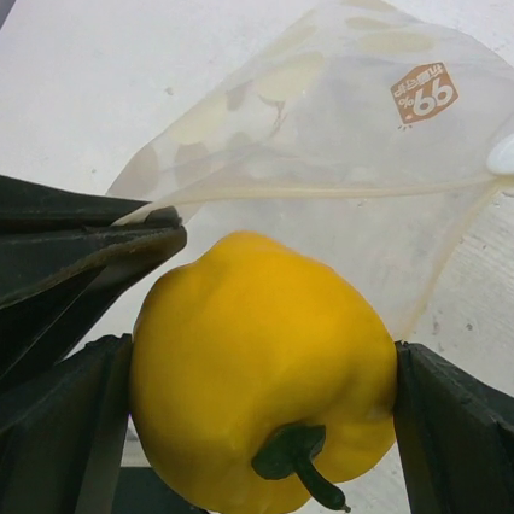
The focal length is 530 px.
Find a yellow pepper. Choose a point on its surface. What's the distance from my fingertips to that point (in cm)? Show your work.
Where the fingertips would meet: at (261, 349), depth ≈ 14.9 cm
Yellow pepper: at (263, 355), depth ≈ 12.0 cm
Forward = object depth - fingertip depth = 12.0 - 14.9 = -2.9 cm
Right of the fingertips ≈ 0.1 cm
Down from the fingertips ≈ -0.2 cm
Total distance = sqrt(forward^2 + right^2 + down^2) = sqrt((-2.9)^2 + 0.1^2 + (-0.2)^2) = 2.9 cm
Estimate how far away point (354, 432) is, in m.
0.137
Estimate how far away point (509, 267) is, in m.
0.328
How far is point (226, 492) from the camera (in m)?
0.126
